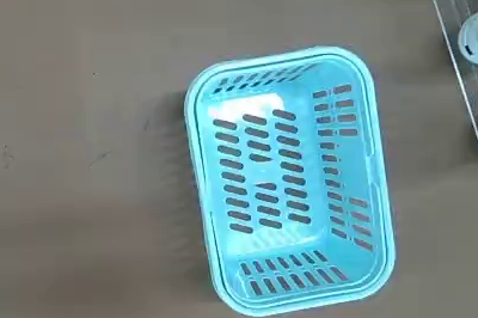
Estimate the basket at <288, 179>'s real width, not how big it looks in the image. Approximately 19.8 centimeters.
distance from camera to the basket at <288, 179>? Approximately 63.9 centimeters.
